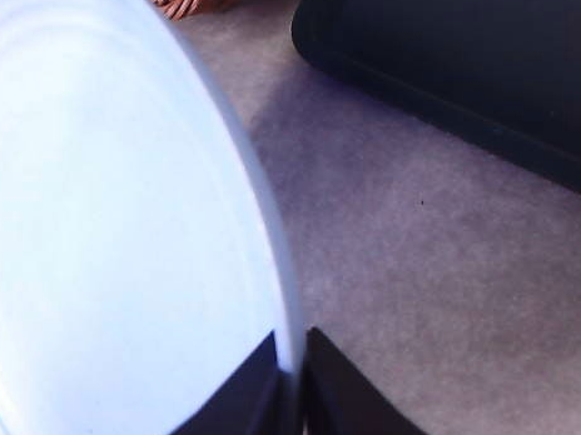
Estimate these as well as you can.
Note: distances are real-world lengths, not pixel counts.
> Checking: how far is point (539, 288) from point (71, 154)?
19.0 centimetres
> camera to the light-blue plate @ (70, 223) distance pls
17.4 centimetres
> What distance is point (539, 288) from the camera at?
23.8 centimetres
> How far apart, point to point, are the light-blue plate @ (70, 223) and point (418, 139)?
16.7 centimetres
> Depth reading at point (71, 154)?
16.7 centimetres
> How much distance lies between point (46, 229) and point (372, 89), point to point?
17.1 centimetres
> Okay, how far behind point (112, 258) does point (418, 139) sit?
10.6 centimetres
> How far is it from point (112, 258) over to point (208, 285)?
3.8 centimetres
